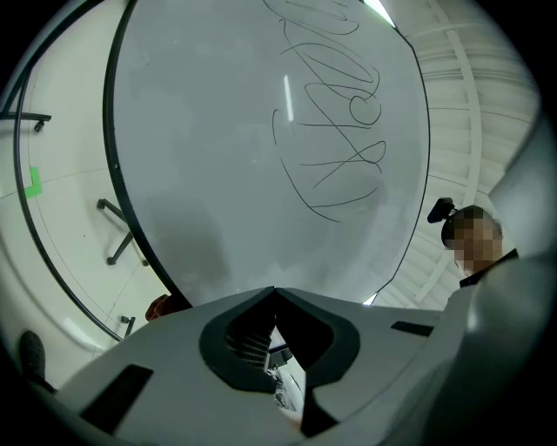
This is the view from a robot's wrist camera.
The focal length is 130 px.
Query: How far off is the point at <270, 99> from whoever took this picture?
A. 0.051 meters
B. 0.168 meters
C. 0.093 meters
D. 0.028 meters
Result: B. 0.168 meters
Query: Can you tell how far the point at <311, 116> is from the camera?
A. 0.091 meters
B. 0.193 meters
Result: B. 0.193 meters
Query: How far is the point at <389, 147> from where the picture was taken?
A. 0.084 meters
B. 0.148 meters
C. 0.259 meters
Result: C. 0.259 meters
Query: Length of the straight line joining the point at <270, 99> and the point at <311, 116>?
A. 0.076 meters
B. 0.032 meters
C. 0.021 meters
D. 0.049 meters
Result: A. 0.076 meters
